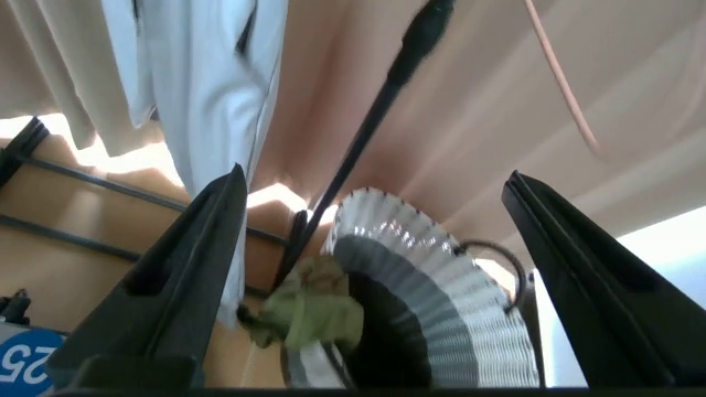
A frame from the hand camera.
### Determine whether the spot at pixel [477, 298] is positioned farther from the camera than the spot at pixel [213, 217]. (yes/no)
Yes

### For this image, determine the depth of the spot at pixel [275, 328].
In this image, the depth of the spot at pixel [275, 328] is roughly 52.5 centimeters.

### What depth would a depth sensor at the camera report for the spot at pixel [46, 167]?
The spot at pixel [46, 167] has a depth from the camera of 83.6 centimeters.

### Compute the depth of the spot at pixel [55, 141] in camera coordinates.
The spot at pixel [55, 141] lies at roughly 85.8 centimeters from the camera.

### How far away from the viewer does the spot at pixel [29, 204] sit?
Relative to the camera, the spot at pixel [29, 204] sits at a depth of 79.4 centimeters.

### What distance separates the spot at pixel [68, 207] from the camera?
The camera is separated from the spot at pixel [68, 207] by 82.0 centimeters.

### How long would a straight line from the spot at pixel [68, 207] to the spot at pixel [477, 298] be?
The segment joining the spot at pixel [68, 207] and the spot at pixel [477, 298] has a length of 91.6 centimeters.

